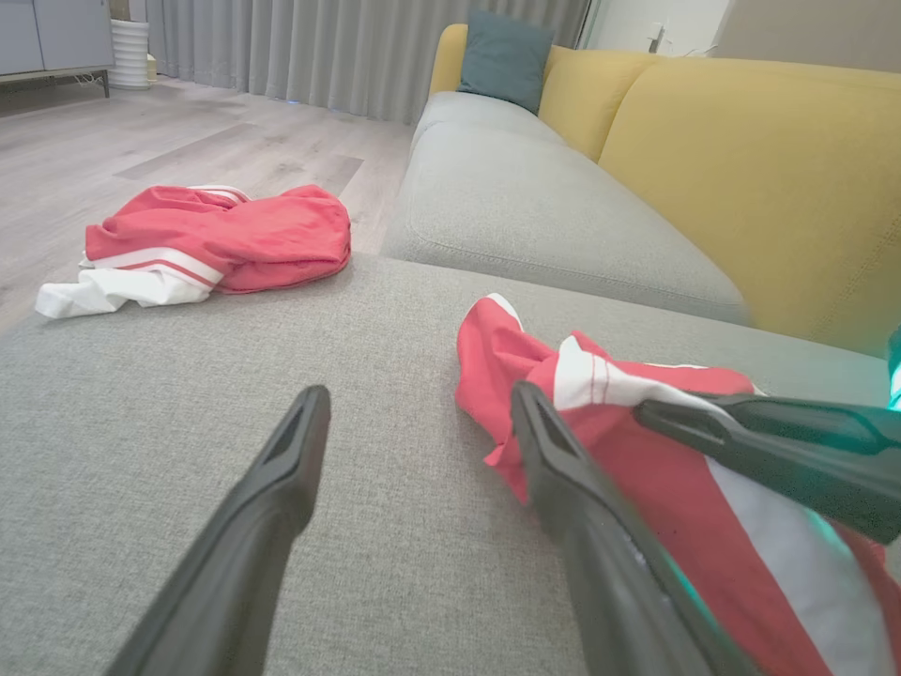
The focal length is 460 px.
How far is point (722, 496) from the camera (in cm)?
16.4
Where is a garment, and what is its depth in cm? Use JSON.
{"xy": [194, 240], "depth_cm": 32.0}
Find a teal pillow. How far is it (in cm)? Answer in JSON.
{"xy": [507, 53], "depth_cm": 239.5}
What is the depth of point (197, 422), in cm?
24.0
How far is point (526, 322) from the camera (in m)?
0.38
